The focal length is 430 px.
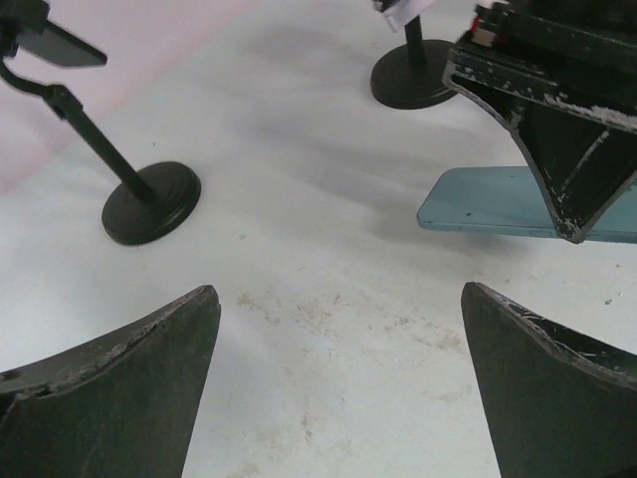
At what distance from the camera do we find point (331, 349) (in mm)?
317

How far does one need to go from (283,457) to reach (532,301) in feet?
0.66

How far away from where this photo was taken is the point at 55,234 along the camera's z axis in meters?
0.51

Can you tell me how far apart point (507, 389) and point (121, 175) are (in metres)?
0.43

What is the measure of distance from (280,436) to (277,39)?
1.836 feet

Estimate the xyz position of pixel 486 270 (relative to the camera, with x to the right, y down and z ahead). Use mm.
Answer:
(127, 24, 317)

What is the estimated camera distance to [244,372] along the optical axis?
0.33 m

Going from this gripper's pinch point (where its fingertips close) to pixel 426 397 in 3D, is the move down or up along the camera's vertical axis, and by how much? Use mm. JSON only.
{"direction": "down", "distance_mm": 86}

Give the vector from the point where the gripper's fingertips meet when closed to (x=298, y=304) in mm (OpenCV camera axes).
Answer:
(-22, 35, 201)

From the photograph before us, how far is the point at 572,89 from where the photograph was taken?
0.18 m

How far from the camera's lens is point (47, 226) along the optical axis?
1.712ft

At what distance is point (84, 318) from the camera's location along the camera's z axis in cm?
41.4

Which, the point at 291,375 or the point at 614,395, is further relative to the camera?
the point at 291,375

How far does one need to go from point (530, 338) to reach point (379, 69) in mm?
461

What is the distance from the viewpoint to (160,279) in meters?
0.41

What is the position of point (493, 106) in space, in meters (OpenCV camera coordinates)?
(0.083, -0.063, 0.197)

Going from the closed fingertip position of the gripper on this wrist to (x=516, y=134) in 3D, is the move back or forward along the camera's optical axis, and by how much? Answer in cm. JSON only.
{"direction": "forward", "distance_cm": 5.2}

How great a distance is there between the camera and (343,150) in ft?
1.47

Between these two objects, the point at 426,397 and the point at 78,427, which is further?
the point at 426,397

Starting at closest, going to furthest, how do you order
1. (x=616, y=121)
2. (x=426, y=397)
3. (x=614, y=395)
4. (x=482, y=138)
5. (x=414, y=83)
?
1. (x=614, y=395)
2. (x=616, y=121)
3. (x=426, y=397)
4. (x=482, y=138)
5. (x=414, y=83)

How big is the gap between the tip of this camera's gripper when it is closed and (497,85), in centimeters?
12.0

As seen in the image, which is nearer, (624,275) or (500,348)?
(500,348)

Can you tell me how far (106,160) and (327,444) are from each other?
0.33m

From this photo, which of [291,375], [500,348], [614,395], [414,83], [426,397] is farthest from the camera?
[414,83]

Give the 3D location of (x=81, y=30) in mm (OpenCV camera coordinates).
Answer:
(-325, -286, 602)

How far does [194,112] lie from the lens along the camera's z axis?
586 millimetres

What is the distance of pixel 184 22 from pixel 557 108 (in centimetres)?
67.0
